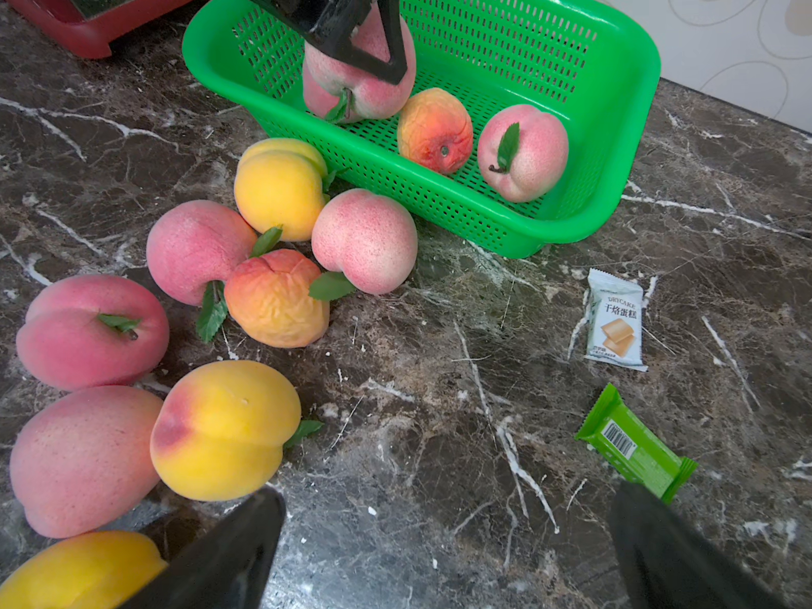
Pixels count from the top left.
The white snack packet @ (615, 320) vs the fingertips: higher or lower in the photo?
higher
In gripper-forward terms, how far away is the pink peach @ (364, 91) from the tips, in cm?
26.8
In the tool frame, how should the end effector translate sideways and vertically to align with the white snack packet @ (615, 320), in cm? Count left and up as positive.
[-14.6, -6.2]
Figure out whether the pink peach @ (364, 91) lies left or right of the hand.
left
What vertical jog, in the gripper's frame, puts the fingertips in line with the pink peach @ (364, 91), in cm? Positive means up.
10.8
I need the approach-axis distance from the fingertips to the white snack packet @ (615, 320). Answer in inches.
8.3
